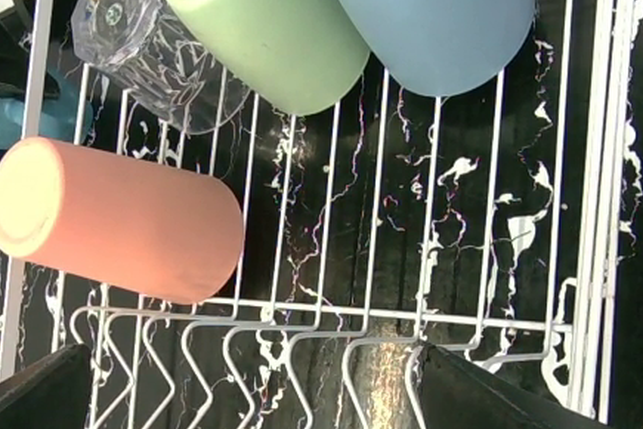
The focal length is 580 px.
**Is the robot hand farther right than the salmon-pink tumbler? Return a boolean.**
true

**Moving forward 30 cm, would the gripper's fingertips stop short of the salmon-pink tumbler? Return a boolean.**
false

